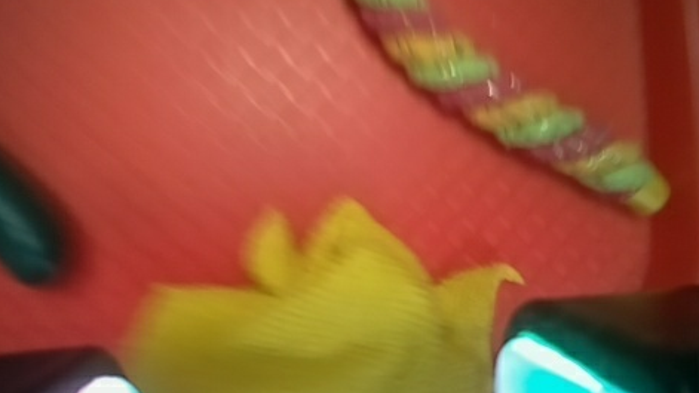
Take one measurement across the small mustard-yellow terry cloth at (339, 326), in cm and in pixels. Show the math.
Actual size ≈ 12.5 cm
Edges: (134, 322), (492, 329)
Size in the image = √((492 - 134)² + (329 - 322)²) = 358 px
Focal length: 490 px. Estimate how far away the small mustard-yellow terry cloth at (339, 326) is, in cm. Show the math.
Distance from the camera = focal length · actual size / size in the image = 490 · 12.5 / 358 = 17.1 cm
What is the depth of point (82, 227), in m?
0.17
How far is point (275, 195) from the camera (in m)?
0.17
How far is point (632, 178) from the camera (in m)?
0.18
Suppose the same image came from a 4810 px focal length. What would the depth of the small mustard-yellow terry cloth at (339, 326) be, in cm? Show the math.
Distance from the camera = focal length · actual size / size in the image = 4810 · 12.5 / 358 = 167.9 cm
